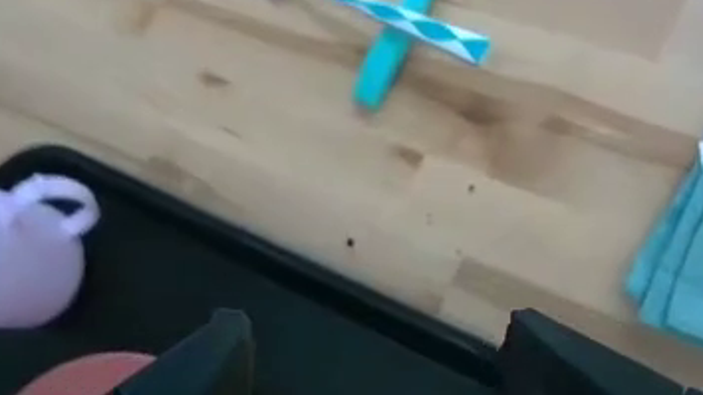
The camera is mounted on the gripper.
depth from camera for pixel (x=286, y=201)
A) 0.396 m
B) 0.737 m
A) 0.396 m
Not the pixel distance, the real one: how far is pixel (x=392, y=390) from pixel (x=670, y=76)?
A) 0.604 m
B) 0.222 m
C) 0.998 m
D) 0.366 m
B) 0.222 m
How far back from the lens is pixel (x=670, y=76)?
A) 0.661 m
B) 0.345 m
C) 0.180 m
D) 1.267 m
B) 0.345 m
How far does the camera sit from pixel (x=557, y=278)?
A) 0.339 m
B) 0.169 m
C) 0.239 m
A) 0.339 m
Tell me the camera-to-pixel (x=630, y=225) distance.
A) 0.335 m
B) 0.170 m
A) 0.335 m
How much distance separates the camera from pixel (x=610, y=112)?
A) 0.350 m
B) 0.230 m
A) 0.350 m
